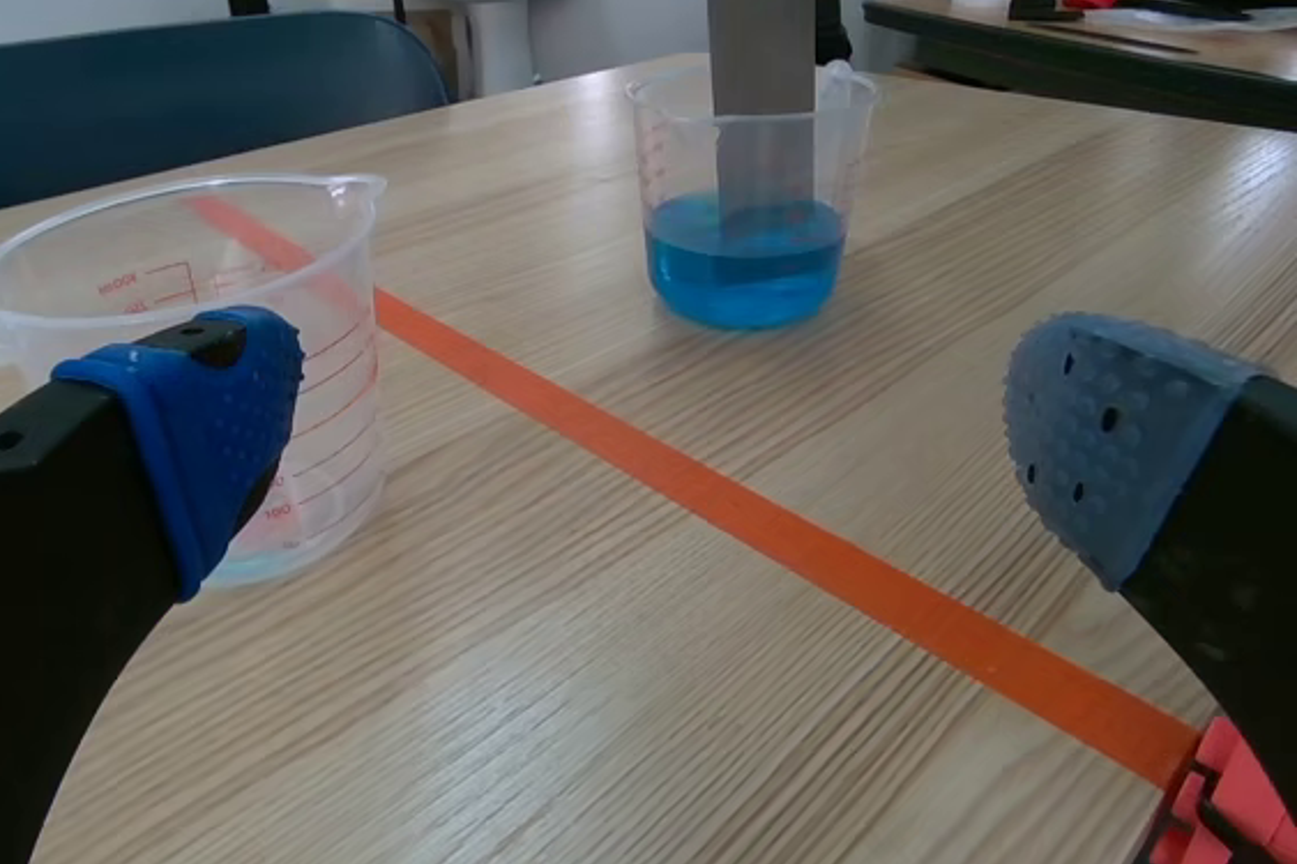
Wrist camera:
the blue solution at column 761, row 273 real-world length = 7 cm.
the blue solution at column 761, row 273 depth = 34 cm.
